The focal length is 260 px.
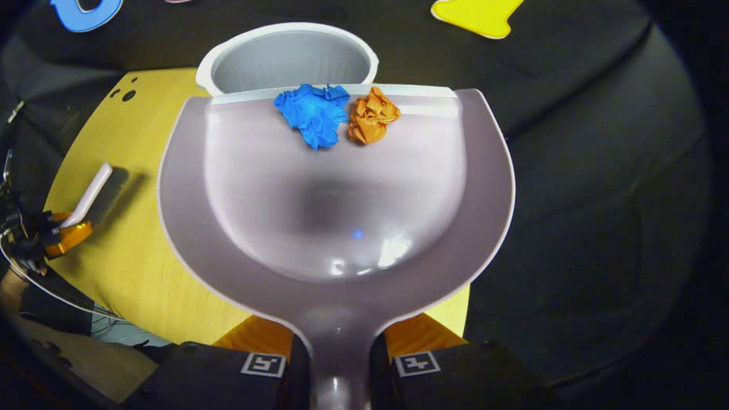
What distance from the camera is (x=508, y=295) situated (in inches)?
19.28

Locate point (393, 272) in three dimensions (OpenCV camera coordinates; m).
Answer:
(0.017, 0.043, 0.136)

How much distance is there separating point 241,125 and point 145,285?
0.376m

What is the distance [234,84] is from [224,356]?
357mm

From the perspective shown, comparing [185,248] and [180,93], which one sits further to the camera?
[180,93]

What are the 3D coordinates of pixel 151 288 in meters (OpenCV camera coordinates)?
(-0.336, 0.168, 0.278)

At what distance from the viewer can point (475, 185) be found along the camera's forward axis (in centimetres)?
13.9

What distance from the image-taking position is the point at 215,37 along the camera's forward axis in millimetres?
343

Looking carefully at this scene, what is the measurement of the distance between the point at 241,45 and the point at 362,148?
28.5cm

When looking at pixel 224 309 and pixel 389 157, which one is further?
pixel 224 309

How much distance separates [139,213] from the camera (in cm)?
31.9

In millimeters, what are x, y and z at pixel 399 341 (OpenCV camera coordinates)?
(16, 63, 88)

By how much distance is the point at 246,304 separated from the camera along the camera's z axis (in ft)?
0.310

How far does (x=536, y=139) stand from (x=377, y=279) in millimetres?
576

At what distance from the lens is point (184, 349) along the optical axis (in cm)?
5.7

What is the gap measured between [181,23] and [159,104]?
24.5 centimetres

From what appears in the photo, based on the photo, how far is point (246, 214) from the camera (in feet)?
0.450

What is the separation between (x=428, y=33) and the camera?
323 mm

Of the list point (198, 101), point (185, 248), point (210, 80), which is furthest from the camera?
point (210, 80)

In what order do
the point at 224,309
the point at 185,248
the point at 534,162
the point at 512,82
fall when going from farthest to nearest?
1. the point at 534,162
2. the point at 512,82
3. the point at 224,309
4. the point at 185,248

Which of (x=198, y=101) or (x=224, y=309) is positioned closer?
(x=198, y=101)

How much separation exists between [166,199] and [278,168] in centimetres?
6.9

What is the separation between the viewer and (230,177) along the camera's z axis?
13.8 cm
